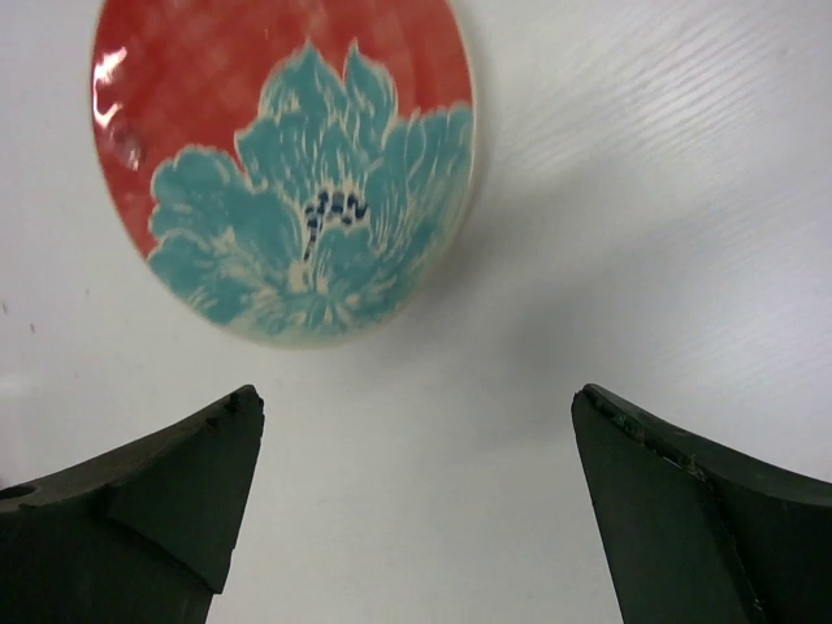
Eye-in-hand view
Is the teal flower seen at column 302, row 246 still farther away than 30 cm along the line the tool tip is pointing? True or false?
Answer:
False.
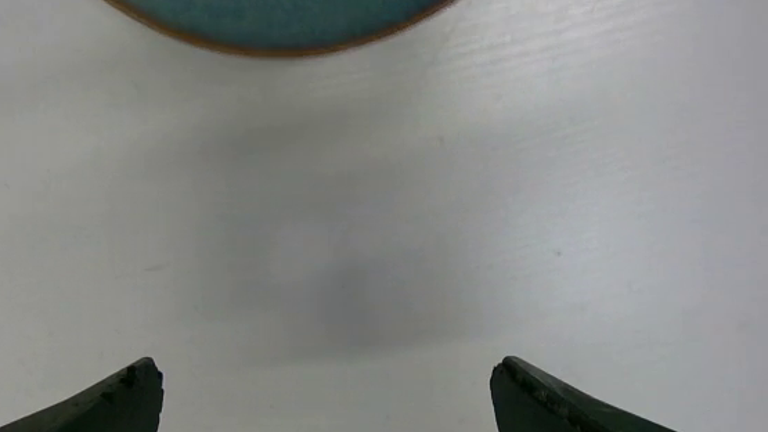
Is the dark teal plate seen at column 289, row 2 still farther away than 20 cm along the line the tool tip is pointing? True or false?
Answer:
False.
